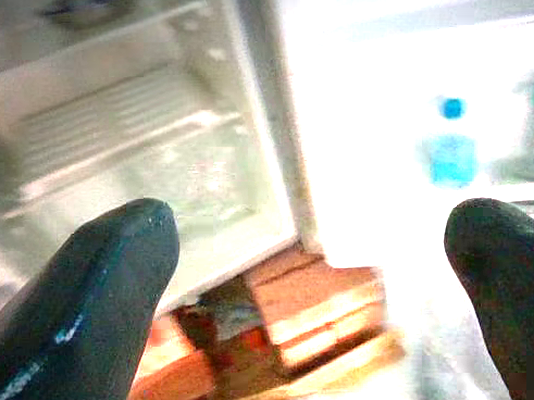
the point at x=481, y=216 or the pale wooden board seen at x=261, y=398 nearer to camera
point at x=481, y=216
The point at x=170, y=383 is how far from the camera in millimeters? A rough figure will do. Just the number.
860
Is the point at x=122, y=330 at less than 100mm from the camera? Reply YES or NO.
YES.
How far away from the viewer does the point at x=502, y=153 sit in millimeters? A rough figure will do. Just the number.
532
